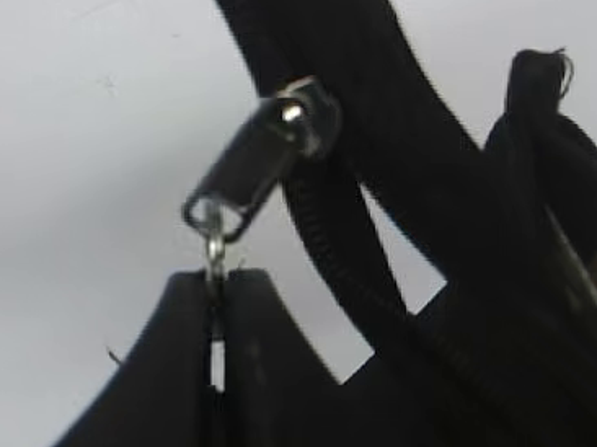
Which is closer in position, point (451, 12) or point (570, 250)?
point (570, 250)

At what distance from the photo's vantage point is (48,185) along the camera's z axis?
37.7 centimetres

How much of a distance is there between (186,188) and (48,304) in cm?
8.0

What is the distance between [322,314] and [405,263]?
0.040 m

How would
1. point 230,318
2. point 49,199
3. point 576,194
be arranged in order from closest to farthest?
point 230,318 < point 576,194 < point 49,199

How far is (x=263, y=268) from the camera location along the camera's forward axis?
340 millimetres

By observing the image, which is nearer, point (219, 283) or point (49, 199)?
point (219, 283)

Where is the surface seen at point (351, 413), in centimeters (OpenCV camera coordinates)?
(0.5, 1.9, 8.4)

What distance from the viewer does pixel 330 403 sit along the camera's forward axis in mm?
85

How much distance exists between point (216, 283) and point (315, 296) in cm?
22.1

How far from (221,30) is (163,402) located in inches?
13.56

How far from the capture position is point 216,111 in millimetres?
382

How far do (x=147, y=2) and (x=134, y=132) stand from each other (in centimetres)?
8.5

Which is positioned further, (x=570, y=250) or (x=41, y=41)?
(x=41, y=41)

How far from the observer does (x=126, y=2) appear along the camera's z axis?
42.4 centimetres

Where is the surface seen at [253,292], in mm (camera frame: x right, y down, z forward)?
(-6, 9, 110)

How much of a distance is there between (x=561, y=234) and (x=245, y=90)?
0.837ft

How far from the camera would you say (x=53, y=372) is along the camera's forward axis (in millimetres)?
333

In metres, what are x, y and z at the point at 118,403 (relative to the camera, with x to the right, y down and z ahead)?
(-0.019, 0.019, 0.083)

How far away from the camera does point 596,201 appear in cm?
14.4

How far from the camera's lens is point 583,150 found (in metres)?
0.149

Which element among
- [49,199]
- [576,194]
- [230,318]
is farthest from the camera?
[49,199]

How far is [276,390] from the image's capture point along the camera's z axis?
0.284 ft
